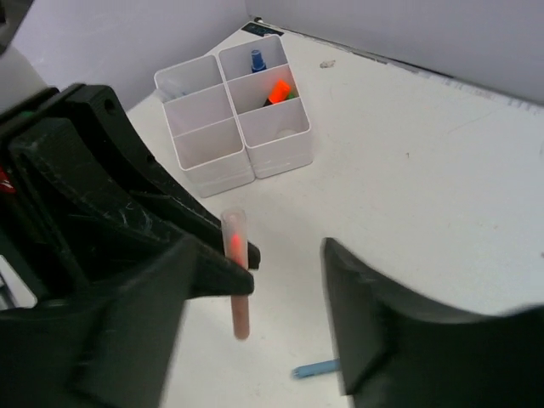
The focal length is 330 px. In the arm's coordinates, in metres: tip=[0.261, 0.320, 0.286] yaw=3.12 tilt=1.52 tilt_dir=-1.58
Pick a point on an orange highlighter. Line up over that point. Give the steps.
Orange highlighter: pixel (235, 246)
Spot straight below the gripper: (312, 365)
Error right in the image ≈ -0.015 m
Error up in the image ≈ 0.010 m
Image right, in the arm's axes = (cos(yaw), sin(yaw)) = (cos(3.12), sin(3.12)) = (-1.000, 0.022)
Image up, in the arm's axes = (-sin(yaw), cos(yaw)) = (-0.022, -1.000)
Move = error right × image right + error up × image up = -0.015 × (-1.000, 0.022) + 0.010 × (-0.022, -1.000) = (0.015, -0.010) m
Goal = tip + move = (0.261, 0.320) + (0.015, -0.010) = (0.276, 0.310) m
Distance to move = √(0.015² + (-0.010)²) = 0.018 m
Lined up to begin with (within 0.02 m)? 0.018 < 0.02, so yes
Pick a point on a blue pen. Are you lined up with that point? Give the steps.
Blue pen: pixel (325, 367)
Spot straight below the gripper: (312, 365)
Error right in the image ≈ 0.014 m
Error up in the image ≈ -0.002 m
Image right, in the arm's axes = (cos(yaw), sin(yaw)) = (cos(3.12), sin(3.12)) = (-1.000, 0.022)
Image up, in the arm's axes = (-sin(yaw), cos(yaw)) = (-0.022, -1.000)
Move = error right × image right + error up × image up = 0.014 × (-1.000, 0.022) + (-0.002) × (-0.022, -1.000) = (-0.014, 0.002) m
Goal = tip + move = (0.261, 0.320) + (-0.014, 0.002) = (0.247, 0.322) m
Distance to move = √((-0.014)² + 0.002²) = 0.014 m
Lined up (within 0.02 m)? 0.014 < 0.02, so yes
